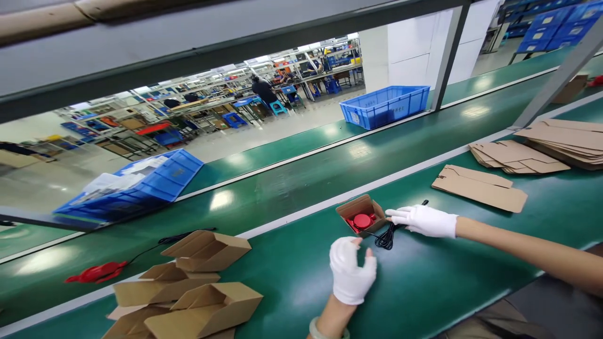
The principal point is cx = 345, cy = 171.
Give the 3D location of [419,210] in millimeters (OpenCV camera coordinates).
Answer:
(179, 126, 358)

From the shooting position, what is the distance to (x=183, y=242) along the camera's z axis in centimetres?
36.6

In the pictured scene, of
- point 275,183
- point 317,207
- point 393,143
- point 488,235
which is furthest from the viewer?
point 393,143

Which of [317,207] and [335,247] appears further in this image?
[317,207]

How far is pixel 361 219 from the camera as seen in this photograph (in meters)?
0.388

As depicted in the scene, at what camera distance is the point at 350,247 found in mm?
285

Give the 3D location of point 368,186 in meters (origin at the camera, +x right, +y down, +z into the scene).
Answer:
(0.087, 0.074, 0.553)

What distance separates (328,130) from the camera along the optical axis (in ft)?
3.909

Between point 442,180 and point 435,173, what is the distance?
0.051 m

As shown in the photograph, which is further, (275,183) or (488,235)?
(275,183)

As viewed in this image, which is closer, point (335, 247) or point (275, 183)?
point (335, 247)

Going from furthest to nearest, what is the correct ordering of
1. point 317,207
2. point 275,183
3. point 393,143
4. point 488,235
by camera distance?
point 393,143 → point 275,183 → point 317,207 → point 488,235

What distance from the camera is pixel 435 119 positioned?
0.956 m

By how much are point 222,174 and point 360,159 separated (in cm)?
87.8

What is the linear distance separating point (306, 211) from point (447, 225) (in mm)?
416

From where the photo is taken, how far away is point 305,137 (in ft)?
4.037

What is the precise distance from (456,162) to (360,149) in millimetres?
424

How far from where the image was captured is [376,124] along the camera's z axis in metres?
0.888

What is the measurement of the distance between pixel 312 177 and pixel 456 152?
0.623 metres

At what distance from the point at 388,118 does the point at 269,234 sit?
0.970 m

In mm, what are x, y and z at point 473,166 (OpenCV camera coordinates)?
(454, -27, 523)

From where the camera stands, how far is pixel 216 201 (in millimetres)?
725

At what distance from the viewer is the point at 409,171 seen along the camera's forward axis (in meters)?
0.564
